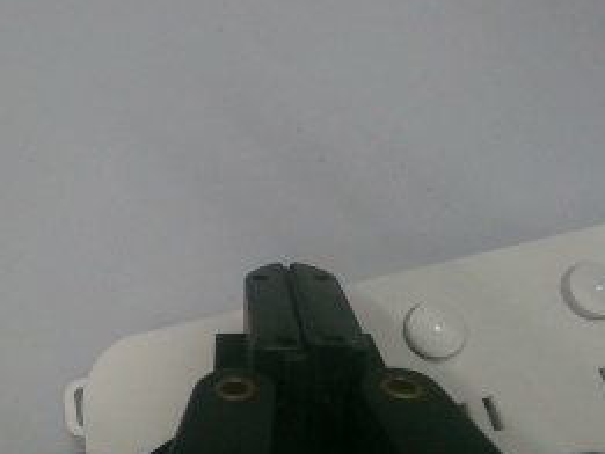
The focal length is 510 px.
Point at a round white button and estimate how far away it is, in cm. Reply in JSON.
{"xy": [439, 332], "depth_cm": 12.3}
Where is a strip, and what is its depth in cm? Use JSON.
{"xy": [531, 369], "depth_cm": 12.0}
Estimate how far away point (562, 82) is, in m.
0.18
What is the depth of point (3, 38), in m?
0.20
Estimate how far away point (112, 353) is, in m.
0.12
